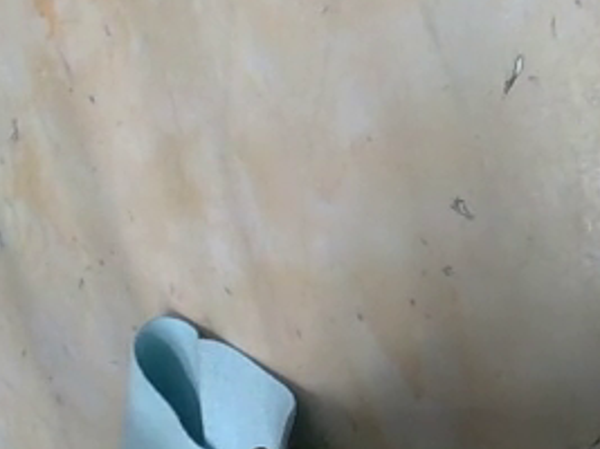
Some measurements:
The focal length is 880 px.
Q1. Estimate the camera's range to the spot at pixel (180, 3).
A1. 14.1cm

Q2. Estimate the camera's range to the spot at pixel (594, 304).
A2. 9.5cm

Q3. Estimate the camera's range to the spot at pixel (529, 286).
A3. 10.1cm

